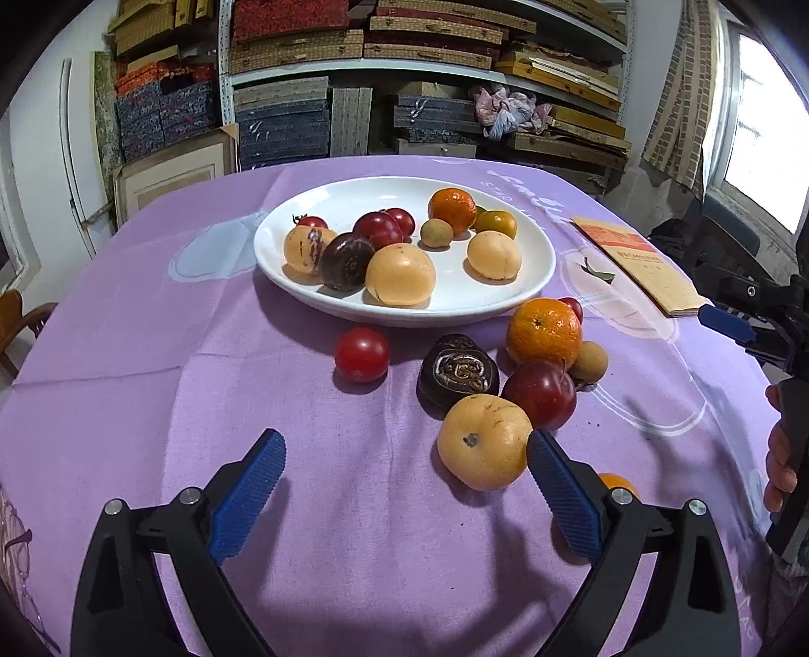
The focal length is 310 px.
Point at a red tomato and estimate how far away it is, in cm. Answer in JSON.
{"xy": [363, 354], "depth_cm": 16.1}
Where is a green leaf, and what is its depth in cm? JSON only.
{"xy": [605, 277], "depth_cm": 27.6}
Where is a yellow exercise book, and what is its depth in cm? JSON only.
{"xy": [633, 254], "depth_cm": 33.5}
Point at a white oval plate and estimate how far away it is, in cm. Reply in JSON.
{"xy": [464, 297], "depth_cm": 22.3}
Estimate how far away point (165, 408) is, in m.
0.149
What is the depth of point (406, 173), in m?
0.483
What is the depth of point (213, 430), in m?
0.145
